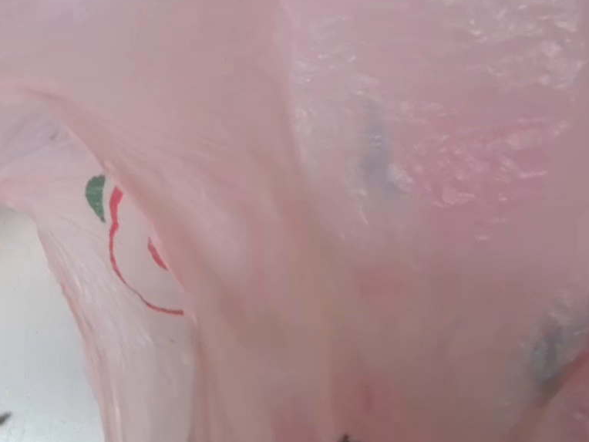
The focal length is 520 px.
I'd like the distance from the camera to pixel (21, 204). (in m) roughly 0.200 metres
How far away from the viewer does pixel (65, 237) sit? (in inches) roughly 7.8 inches
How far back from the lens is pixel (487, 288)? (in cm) roughly 20.3 centimetres
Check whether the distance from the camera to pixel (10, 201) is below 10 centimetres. no
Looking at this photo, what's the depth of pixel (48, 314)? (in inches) roughly 7.7 inches
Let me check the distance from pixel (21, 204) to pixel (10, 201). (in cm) roughly 0.5 centimetres
